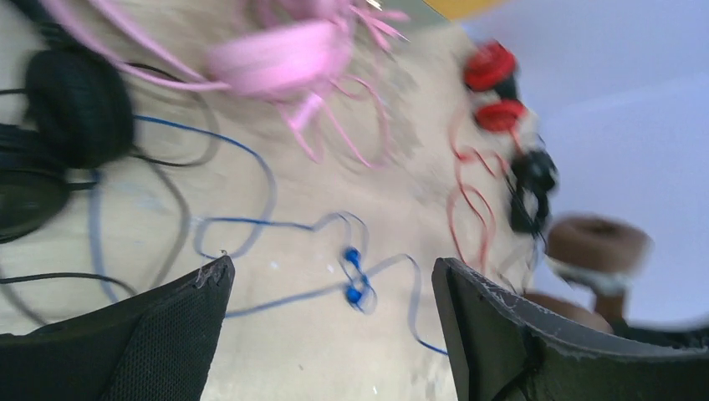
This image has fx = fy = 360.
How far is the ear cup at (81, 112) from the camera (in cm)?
19.4
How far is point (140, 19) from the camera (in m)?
0.272
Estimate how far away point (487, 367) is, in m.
0.099
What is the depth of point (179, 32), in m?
0.293
